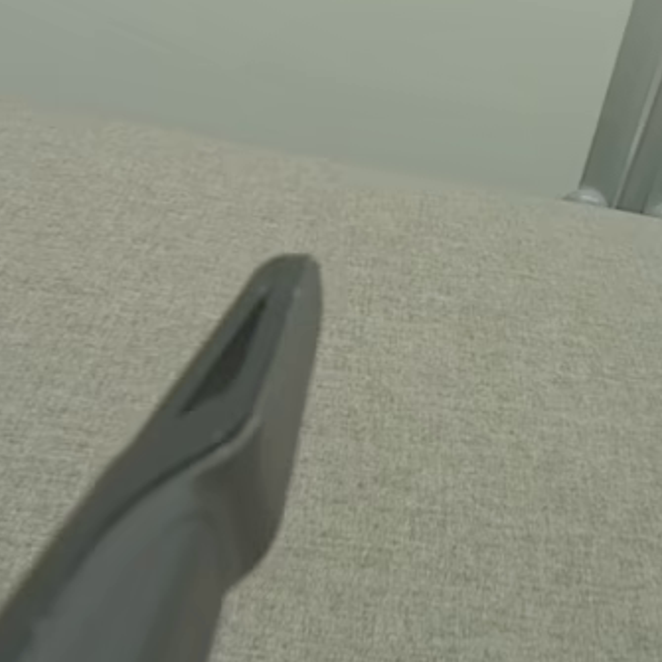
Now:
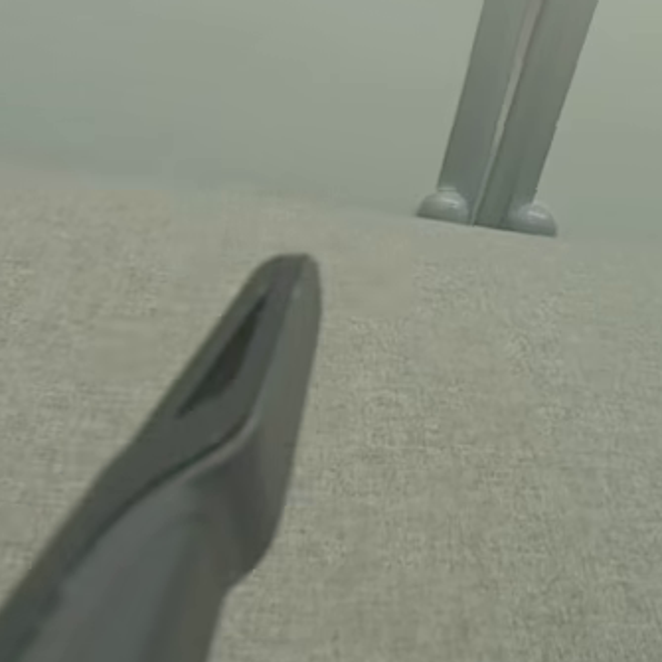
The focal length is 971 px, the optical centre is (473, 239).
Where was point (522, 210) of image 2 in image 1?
[658, 207]
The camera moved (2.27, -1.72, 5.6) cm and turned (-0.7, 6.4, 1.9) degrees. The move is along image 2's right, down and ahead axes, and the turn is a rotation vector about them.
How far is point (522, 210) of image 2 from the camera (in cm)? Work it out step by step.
In image 1: (658, 207)
Lens distortion: small
Corrected for the turn = (658, 207) rotated by (0.7, -6.4, -1.9) degrees = (546, 191)
Disparity in x = 546 − 522 = 24 px
Pixels from centre = 546 − 473 = 73 px
Depth = (focal length × move right − pixels from centre × move ahead) / disparity = (971 × 2.27 − 73 × 5.6) / 24 = (2204.17 − 408.8) / 24 = 1795.37 / 24 = 74.8 cm
